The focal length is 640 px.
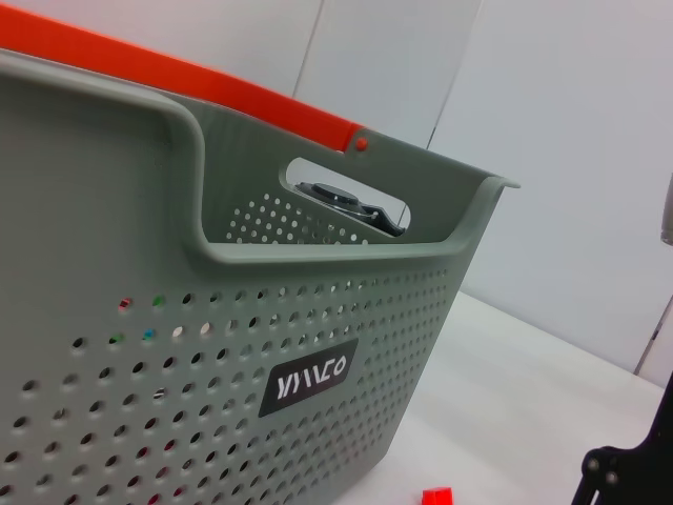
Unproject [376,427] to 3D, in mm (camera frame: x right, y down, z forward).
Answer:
(26, 92, 346)

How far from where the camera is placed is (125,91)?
0.132 metres

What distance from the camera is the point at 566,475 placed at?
1.607 feet

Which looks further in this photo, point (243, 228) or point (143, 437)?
point (243, 228)

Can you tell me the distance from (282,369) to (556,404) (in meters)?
0.474

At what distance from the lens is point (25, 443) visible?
0.522 feet

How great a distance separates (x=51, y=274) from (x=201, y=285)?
46 millimetres

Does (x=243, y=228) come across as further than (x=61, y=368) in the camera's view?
Yes

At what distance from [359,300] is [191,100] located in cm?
27.1

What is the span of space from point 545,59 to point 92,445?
859 millimetres

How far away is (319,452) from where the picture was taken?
289mm

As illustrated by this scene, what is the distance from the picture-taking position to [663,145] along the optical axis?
0.819 m

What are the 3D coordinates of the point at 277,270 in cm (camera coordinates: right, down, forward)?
(-1.7, 0.4, 20.3)

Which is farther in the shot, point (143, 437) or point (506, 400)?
point (506, 400)

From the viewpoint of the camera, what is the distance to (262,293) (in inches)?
8.16

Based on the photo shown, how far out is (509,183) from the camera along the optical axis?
0.342 meters

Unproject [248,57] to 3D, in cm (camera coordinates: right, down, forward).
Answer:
(-7.1, -17.5, 56.3)

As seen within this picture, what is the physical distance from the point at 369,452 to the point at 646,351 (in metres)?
0.617

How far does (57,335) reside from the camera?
0.500 feet

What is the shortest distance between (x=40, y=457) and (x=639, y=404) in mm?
703

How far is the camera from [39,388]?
0.155 m

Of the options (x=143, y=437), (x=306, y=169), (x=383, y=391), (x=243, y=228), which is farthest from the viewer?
(x=306, y=169)

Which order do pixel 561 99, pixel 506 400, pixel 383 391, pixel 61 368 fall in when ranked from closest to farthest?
pixel 61 368 → pixel 383 391 → pixel 506 400 → pixel 561 99
